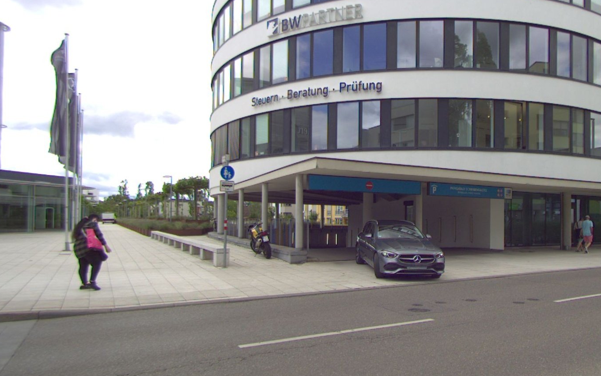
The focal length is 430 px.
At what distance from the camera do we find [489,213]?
19.8 m

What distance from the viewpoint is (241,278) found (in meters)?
9.85

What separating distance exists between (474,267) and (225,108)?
19.2 meters

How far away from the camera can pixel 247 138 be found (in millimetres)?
26343

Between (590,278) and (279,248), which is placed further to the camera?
(279,248)

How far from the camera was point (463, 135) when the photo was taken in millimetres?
20845

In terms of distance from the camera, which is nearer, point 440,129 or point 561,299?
point 561,299

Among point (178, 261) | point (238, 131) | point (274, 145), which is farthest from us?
point (238, 131)

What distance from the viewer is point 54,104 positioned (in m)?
19.8

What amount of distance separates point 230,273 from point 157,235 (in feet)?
44.5

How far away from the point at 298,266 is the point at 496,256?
7721 mm

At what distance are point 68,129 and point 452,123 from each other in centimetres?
2018

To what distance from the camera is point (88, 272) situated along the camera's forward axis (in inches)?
376

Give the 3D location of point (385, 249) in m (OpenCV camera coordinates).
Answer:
(2.21, 1.55, 11.10)

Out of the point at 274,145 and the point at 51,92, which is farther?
the point at 274,145

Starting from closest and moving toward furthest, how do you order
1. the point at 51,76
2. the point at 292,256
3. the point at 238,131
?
the point at 292,256 → the point at 51,76 → the point at 238,131

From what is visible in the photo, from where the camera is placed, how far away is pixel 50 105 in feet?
64.7

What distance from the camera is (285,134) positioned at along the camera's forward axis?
2329cm

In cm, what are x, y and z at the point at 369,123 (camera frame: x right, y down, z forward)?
(415, -373, 2588)

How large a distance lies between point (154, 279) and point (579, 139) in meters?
21.4

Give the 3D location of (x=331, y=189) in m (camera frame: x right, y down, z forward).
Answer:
(1.99, 0.12, 27.11)

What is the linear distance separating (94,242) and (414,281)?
717 cm

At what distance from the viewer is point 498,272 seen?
11470 mm
